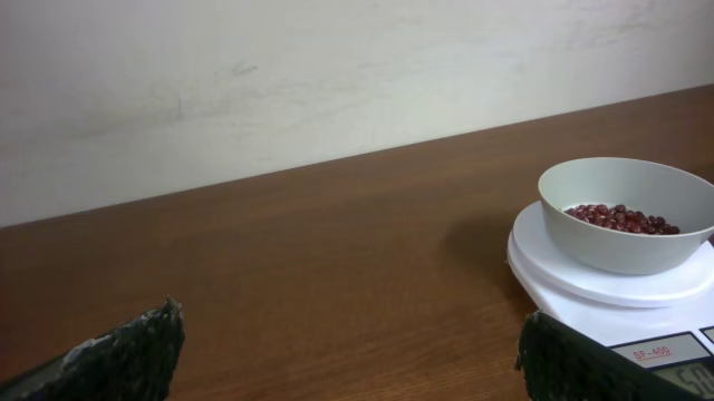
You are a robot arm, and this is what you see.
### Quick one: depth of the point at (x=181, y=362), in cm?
About 30.4cm from the camera.

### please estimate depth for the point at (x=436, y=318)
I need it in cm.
I'd say 30.7cm.

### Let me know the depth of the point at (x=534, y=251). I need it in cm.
It's roughly 30.5cm from the lens.

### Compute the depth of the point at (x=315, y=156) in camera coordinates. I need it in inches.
Maybe 24.6in.

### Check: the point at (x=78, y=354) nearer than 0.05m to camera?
No

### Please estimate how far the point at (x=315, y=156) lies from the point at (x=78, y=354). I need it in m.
Estimated: 0.568m.

